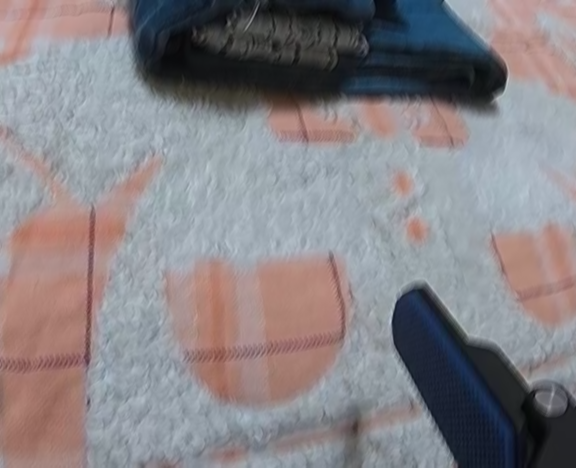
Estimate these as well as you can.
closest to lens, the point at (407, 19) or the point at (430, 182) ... point at (430, 182)
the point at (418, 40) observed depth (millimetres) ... 219
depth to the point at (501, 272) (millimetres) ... 186
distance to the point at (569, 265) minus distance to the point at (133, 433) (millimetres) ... 77
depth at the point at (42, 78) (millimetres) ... 165
